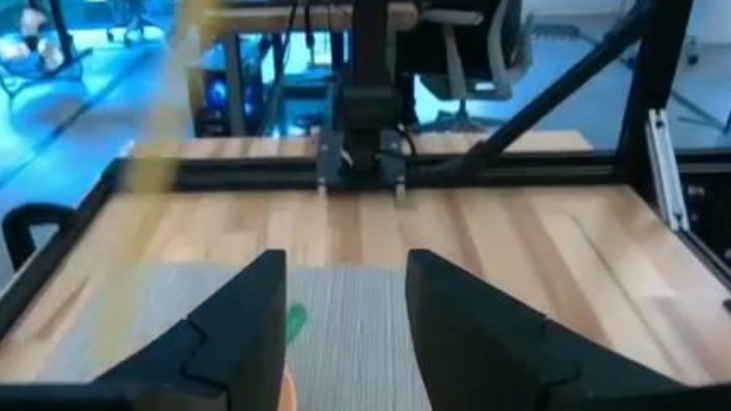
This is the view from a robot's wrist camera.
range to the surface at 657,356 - 512 mm
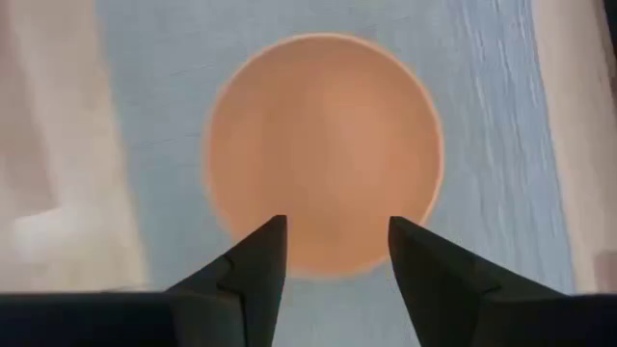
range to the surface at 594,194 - 277 mm
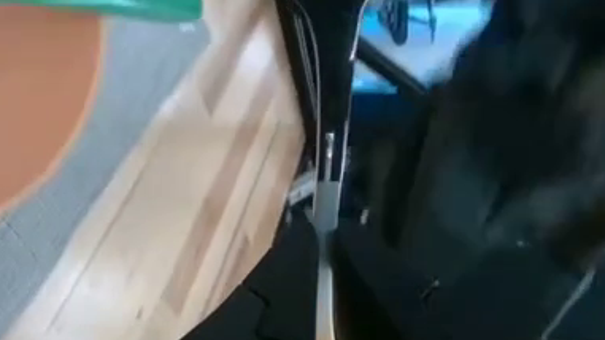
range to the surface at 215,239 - 485 mm
